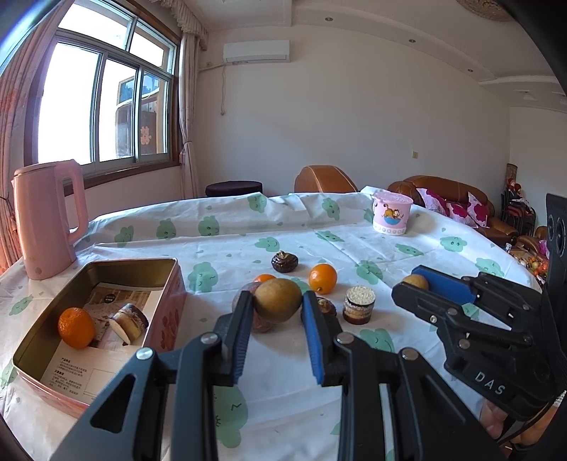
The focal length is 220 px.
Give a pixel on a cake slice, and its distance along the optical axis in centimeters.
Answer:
(129,321), 15.8 centimeters

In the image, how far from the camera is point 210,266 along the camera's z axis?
30.6 centimetres

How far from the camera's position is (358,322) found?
8.05 inches

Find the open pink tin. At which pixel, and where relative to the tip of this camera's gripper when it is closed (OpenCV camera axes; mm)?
(167, 301), offset (-103, 20, 48)

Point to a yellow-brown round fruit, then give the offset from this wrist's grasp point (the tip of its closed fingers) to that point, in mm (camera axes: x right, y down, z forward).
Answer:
[278, 301], offset (1, -3, -18)

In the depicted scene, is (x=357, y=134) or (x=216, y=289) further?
(x=357, y=134)

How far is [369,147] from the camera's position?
2.337m

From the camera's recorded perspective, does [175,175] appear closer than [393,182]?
Yes

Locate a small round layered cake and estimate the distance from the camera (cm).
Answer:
(359, 305), 19.7 cm

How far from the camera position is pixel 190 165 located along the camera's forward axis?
2.141m

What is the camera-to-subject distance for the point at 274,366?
0.161 metres

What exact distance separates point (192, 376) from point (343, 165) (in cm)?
271.8

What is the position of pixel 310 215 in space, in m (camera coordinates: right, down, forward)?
(0.075, -0.063, 0.485)

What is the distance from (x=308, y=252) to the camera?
1.190 ft

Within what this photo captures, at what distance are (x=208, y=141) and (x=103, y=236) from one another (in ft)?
7.726

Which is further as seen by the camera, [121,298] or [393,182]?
[393,182]

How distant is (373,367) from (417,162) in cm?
317.4

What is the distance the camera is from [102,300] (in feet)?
0.694

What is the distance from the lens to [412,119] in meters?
2.127

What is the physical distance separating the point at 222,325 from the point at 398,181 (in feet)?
9.813

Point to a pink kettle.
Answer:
(50, 220)

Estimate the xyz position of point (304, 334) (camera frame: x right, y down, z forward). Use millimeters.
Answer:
(26, 89, 197)
